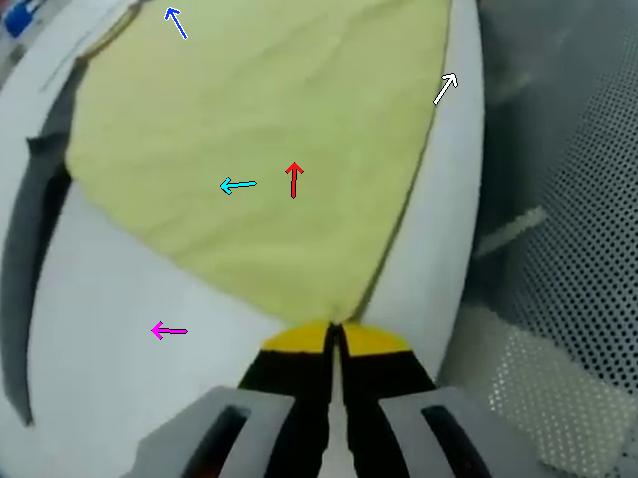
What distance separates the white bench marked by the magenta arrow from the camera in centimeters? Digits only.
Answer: 13.5
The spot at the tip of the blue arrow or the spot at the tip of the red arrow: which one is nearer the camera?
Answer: spot at the tip of the red arrow
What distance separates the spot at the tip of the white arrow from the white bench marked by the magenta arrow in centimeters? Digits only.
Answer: 26.0
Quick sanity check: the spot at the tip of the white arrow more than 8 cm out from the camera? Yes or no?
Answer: yes
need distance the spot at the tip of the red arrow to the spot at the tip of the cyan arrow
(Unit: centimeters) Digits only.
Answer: 4.3
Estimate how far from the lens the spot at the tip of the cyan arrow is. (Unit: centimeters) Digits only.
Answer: 14.9
